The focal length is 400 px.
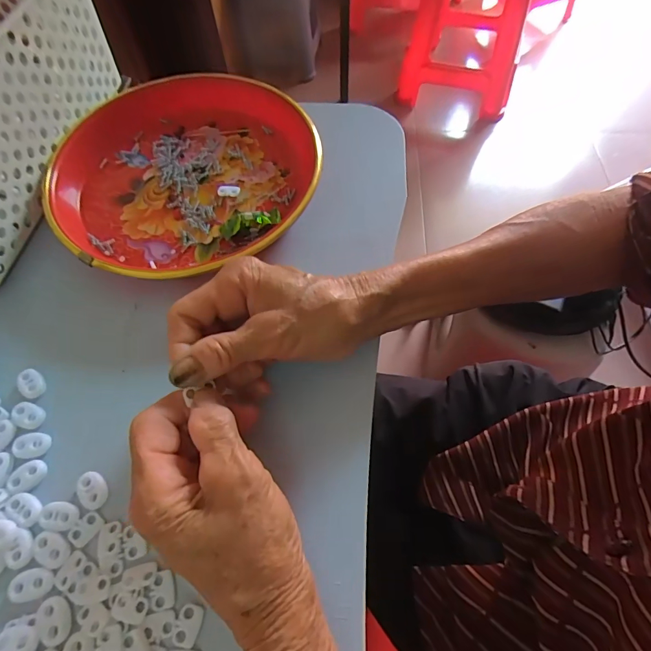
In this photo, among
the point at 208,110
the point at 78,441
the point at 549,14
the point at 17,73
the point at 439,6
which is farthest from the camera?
the point at 549,14

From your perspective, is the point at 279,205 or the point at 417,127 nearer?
the point at 279,205

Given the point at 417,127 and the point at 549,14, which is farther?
the point at 549,14

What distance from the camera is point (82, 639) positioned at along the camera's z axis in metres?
0.20

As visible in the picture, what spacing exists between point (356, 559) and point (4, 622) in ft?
0.61

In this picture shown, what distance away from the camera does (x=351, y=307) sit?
22.6cm

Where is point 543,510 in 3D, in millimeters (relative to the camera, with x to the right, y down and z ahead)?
(138, 118, 256)

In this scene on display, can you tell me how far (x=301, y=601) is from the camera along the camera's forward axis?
175 millimetres

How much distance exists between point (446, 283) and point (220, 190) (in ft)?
0.66

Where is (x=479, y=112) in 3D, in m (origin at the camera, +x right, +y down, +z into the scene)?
(0.593, -0.816, 1.549)

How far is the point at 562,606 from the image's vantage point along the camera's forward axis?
23.8 centimetres

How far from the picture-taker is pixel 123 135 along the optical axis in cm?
36.5

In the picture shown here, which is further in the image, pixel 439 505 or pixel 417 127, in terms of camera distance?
pixel 417 127

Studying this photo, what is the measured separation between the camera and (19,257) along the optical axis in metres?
0.31

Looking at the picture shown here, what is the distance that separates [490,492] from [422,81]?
1.49 meters

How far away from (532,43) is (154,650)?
2.36m

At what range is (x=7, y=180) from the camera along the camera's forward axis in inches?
11.61

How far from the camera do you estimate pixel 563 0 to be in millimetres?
1765

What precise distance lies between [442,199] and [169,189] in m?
1.62

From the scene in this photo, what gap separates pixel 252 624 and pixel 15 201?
328mm

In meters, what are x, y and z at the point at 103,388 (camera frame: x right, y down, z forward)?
(-0.149, 0.042, 0.271)

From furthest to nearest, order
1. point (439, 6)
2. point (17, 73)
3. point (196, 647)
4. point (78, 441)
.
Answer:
1. point (439, 6)
2. point (17, 73)
3. point (78, 441)
4. point (196, 647)

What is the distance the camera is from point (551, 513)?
0.834ft
